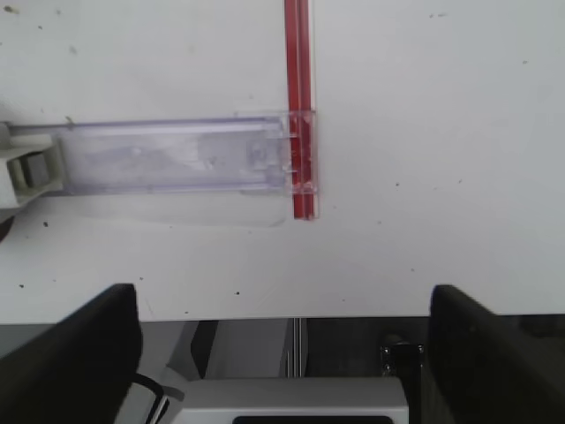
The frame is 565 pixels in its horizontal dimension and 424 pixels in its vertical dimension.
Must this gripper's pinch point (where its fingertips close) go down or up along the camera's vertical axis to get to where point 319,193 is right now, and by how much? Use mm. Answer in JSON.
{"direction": "up", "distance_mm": 36}

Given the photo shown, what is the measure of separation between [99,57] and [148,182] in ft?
0.192

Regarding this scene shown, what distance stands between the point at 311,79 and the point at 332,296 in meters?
0.110

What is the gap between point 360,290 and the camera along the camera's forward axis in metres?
0.223

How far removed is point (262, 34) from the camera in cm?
18.6

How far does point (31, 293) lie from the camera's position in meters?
0.228

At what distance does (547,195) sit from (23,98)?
0.246 metres

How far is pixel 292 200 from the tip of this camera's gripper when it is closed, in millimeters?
95

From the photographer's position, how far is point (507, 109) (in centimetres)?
19.3

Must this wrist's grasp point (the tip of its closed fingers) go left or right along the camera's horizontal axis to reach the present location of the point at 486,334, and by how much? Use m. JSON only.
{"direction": "right", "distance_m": 0.042}

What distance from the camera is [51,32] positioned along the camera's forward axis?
188 millimetres

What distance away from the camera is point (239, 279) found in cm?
22.2

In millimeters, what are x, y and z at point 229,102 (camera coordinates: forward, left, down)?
(195, 25, -43)

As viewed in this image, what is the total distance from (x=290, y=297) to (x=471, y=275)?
0.302 feet

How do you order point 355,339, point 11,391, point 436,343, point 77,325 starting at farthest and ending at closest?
point 355,339 → point 436,343 → point 77,325 → point 11,391

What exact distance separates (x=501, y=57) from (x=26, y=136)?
0.213 metres

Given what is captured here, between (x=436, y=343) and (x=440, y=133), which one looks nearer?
(x=436, y=343)

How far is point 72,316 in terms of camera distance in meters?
0.097

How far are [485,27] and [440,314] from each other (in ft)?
0.434

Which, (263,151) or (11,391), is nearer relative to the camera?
(11,391)

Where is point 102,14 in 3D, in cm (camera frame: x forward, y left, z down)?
(18.5, 7.8, -7.8)

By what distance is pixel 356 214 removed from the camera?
0.210m

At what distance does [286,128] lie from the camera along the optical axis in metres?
0.197

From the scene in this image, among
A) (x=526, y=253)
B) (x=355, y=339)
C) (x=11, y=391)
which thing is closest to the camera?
(x=11, y=391)

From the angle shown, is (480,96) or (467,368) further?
(480,96)

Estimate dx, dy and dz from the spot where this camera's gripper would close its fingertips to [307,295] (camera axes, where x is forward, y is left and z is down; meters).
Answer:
(0.105, -0.012, 0.017)

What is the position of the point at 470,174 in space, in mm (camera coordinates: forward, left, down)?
(203, -87, -11)
